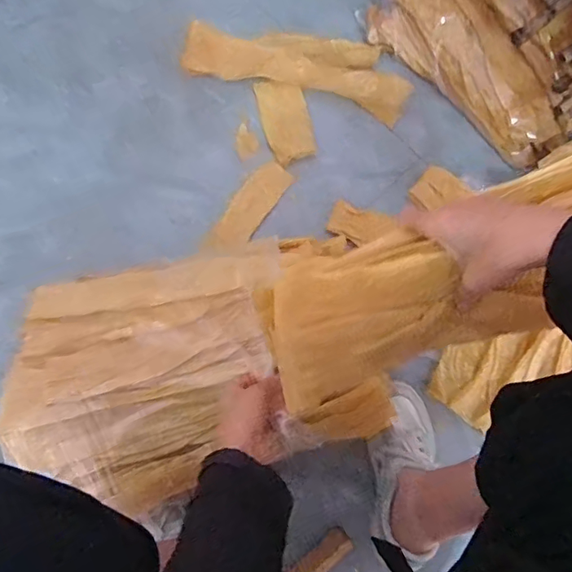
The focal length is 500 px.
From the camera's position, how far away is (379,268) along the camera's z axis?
0.40 metres

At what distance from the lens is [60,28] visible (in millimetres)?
874

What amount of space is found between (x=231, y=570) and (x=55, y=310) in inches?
15.65

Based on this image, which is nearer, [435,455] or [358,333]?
[358,333]

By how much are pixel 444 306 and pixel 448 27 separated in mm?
542

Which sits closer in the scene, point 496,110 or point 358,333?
point 358,333

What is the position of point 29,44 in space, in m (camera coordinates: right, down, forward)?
(-0.431, -0.406, 0.856)

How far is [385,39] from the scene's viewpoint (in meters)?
0.84

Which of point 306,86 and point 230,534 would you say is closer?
point 230,534

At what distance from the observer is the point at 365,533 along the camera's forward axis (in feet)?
2.29

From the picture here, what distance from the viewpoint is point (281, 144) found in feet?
2.70

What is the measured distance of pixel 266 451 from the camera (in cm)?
56.1

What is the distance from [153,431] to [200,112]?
0.52 meters

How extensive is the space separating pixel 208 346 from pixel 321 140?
0.41 meters

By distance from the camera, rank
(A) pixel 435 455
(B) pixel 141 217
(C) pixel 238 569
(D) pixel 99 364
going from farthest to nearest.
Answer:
1. (B) pixel 141 217
2. (A) pixel 435 455
3. (D) pixel 99 364
4. (C) pixel 238 569

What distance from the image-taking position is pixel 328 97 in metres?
0.83

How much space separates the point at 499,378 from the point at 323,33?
2.091ft

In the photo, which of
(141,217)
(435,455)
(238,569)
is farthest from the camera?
(141,217)

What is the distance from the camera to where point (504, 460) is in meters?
0.47

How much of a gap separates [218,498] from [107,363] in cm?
25.9

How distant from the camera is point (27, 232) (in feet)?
2.58

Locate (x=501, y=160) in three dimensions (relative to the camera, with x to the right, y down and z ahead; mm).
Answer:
(354, -205, 826)

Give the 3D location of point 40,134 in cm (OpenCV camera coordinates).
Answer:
(-39.4, -24.2, 81.2)
